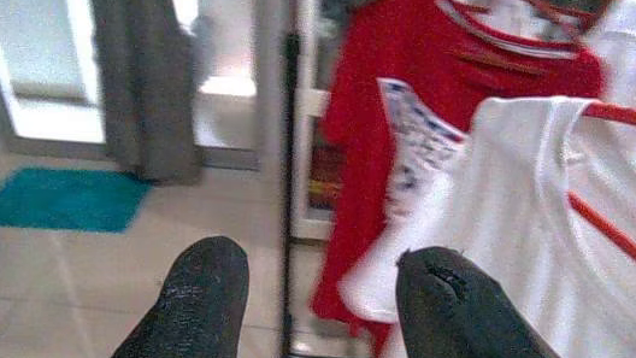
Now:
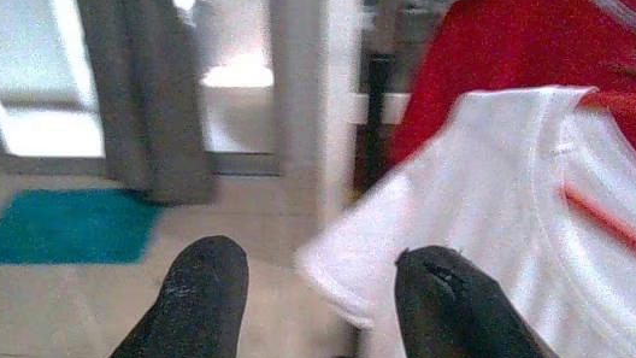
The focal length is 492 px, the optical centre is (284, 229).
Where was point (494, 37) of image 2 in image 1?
[383, 33]
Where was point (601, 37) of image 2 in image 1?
[446, 33]
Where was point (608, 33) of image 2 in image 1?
[450, 30]
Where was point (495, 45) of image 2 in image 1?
[384, 39]
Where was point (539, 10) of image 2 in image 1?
[409, 13]
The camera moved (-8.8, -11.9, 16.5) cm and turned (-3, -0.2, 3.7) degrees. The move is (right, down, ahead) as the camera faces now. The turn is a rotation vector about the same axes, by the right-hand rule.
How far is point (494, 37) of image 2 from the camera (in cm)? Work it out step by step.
Same point in image 1: (383, 33)
Lens distortion: small
Corrected for the turn = (383, 33) rotated by (3, 0.2, -3.7) degrees = (373, -4)
Shift in x = 373 − 494 = -121 px
Pixels from centre = 373 − 284 = 89 px
Depth = (focal length × move right − pixels from centre × move ahead) ÷ shift = (492 × (-8.8) − 89 × 16.5) ÷ (-121) = (-4329.6 − 1468.5) ÷ (-121) = -5798.1 ÷ (-121) = 47.9 cm
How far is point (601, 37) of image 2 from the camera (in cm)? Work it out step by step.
Same point in image 1: (446, 33)
Lens distortion: small
Corrected for the turn = (446, 33) rotated by (3, 0.2, -3.7) degrees = (438, -8)
Shift in x = 438 − 601 = -163 px
Pixels from centre = 438 − 284 = 154 px
Depth = (focal length × move right − pixels from centre × move ahead) ÷ shift = (492 × (-8.8) − 154 × 16.5) ÷ (-163) = (-4329.6 − 2541) ÷ (-163) = -6870.6 ÷ (-163) = 42.2 cm
